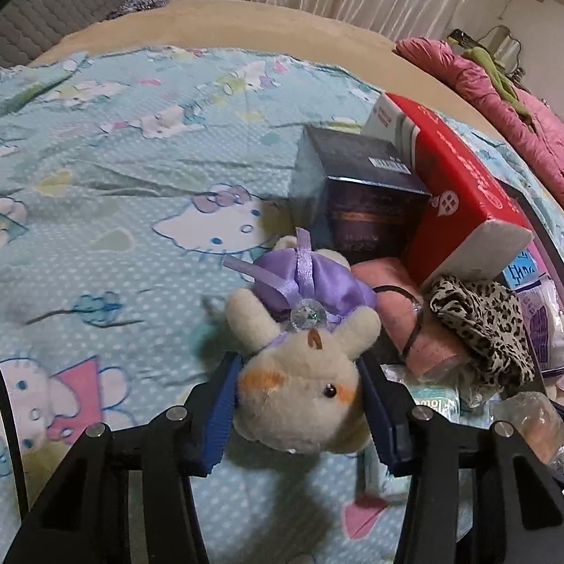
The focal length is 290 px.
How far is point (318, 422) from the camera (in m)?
0.09
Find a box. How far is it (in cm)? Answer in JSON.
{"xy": [361, 203], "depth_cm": 16.0}
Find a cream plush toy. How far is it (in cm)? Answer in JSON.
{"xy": [307, 317], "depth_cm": 11.1}
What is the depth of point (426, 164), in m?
0.17
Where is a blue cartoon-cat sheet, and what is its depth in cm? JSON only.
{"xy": [95, 191], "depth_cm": 16.5}
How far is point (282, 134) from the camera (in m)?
0.26
